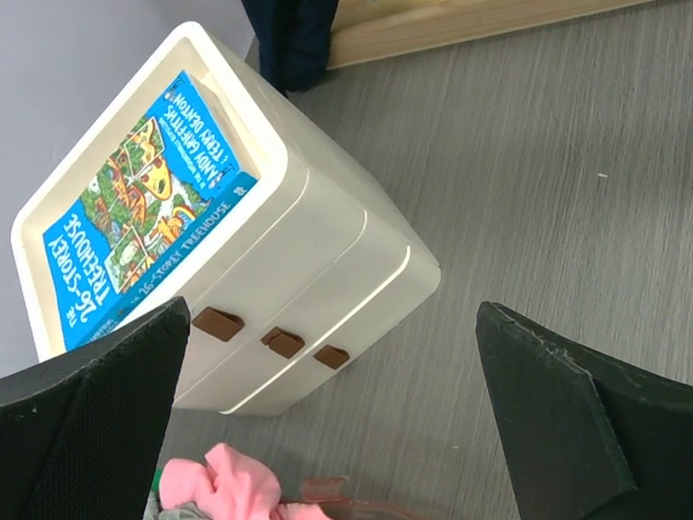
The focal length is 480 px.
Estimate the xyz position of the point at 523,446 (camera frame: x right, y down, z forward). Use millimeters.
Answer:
(43, 45, 114)

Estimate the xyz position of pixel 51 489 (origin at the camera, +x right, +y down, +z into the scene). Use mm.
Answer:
(-48, 37, 77)

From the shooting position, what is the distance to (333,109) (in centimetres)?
66.6

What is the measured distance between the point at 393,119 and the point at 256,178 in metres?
0.335

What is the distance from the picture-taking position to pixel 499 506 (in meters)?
0.399

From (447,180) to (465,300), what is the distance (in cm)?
14.0

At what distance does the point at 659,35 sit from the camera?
448 mm

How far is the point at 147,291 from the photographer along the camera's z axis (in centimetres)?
34.1

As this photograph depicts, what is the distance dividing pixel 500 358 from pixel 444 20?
531mm

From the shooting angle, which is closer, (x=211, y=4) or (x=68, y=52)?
(x=68, y=52)

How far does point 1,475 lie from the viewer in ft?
0.216

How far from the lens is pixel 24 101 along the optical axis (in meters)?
0.597

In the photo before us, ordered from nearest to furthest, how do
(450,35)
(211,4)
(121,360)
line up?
(121,360) < (450,35) < (211,4)

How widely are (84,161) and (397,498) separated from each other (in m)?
0.419

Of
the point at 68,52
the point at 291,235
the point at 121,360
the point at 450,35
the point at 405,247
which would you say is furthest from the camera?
the point at 68,52

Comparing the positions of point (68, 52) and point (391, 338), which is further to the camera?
point (68, 52)

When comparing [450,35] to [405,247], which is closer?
[405,247]

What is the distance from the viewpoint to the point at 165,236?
0.329 metres

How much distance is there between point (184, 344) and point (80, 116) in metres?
0.640

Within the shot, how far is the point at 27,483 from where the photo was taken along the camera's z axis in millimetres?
72

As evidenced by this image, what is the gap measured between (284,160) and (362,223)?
9.5cm

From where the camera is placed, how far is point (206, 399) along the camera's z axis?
45.5 cm

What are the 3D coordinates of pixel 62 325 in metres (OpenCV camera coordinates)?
(-0.220, 0.051, 0.367)
